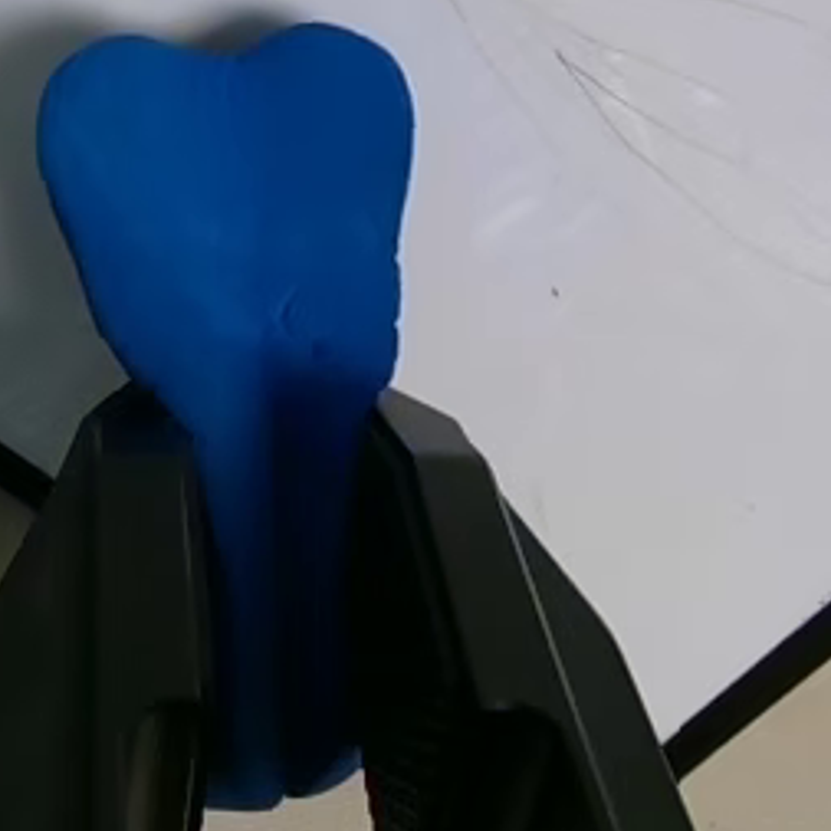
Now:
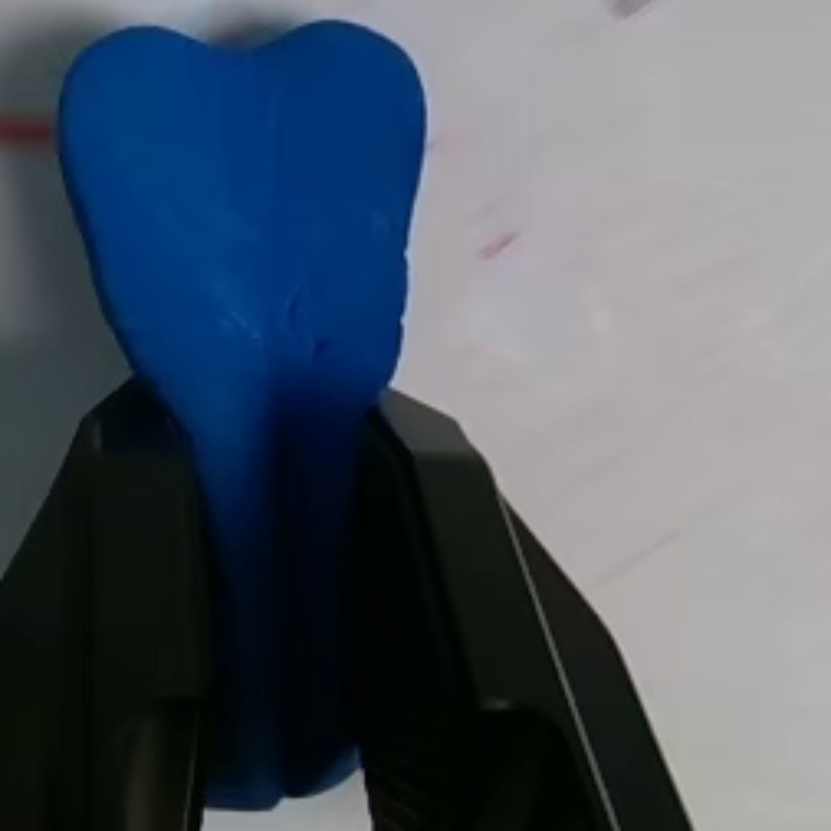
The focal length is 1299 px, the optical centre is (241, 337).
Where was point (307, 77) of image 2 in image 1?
moved
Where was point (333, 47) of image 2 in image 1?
moved
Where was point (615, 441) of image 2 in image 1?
out of view
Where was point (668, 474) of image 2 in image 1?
out of view
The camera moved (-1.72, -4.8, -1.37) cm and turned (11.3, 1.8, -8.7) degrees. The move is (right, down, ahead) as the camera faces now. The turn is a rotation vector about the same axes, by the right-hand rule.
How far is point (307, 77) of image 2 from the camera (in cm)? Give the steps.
Same point in image 1: it moved, so can't triangulate
Depth by eye: about 11.5 cm
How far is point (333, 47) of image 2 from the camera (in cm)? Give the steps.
Same point in image 1: it moved, so can't triangulate
Depth by eye: about 11.5 cm
